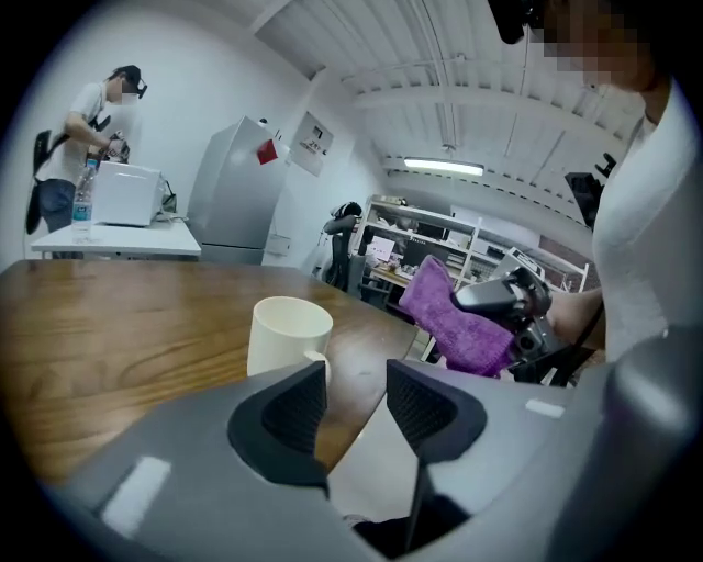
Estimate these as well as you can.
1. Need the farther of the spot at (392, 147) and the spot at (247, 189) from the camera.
The spot at (392, 147).
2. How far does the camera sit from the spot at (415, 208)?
~2.83 m.
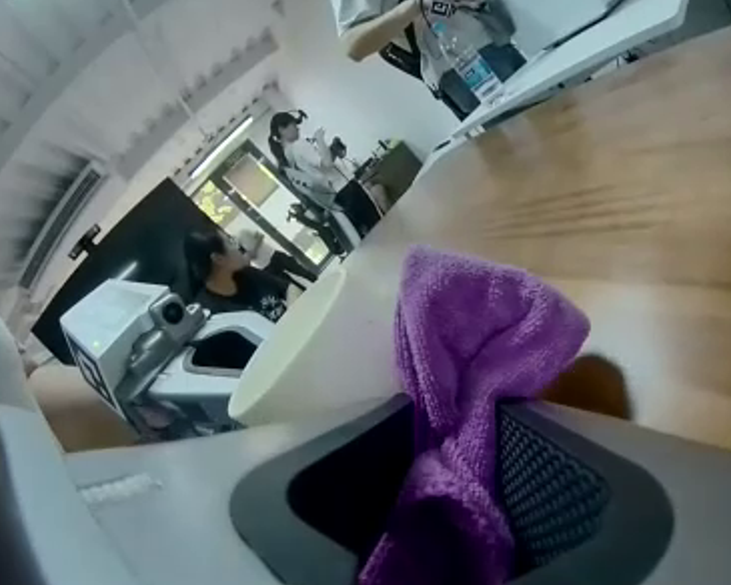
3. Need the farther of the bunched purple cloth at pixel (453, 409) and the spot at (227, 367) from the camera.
The spot at (227, 367).
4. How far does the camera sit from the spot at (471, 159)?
~0.49 m.
